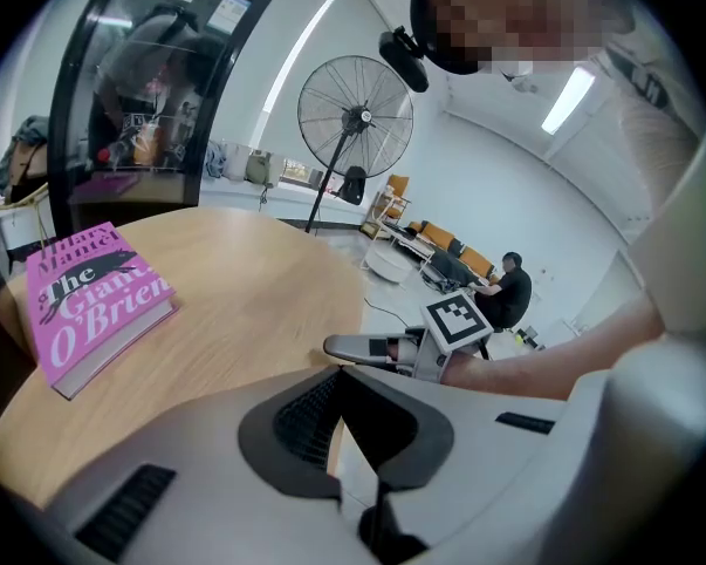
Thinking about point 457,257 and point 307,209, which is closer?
point 307,209

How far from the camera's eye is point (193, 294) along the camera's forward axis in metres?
0.180

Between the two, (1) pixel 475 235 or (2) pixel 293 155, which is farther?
(1) pixel 475 235

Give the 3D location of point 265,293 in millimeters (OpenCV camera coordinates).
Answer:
(-132, 17, 247)

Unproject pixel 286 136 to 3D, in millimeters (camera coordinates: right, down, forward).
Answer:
(-554, -1250, 1178)

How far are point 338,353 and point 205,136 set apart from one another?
562 millimetres

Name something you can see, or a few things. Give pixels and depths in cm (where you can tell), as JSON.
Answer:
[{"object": "pink book", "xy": [90, 301]}, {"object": "table", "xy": [242, 293], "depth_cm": 22.5}]

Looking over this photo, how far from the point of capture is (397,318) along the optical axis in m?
1.218

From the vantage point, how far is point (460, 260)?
266.1 centimetres

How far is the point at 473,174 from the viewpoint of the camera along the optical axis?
7.821ft

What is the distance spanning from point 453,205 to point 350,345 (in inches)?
131.34

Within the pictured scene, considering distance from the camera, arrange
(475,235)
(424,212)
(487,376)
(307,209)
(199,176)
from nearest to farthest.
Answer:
(487,376) → (199,176) → (307,209) → (475,235) → (424,212)

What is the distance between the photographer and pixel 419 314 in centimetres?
140.7

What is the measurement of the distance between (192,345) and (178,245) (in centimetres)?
21.1

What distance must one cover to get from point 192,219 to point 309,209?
153.6 centimetres

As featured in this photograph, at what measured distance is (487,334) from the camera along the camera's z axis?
15.6cm

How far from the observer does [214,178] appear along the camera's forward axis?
0.833 meters

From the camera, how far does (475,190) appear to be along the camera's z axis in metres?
2.439
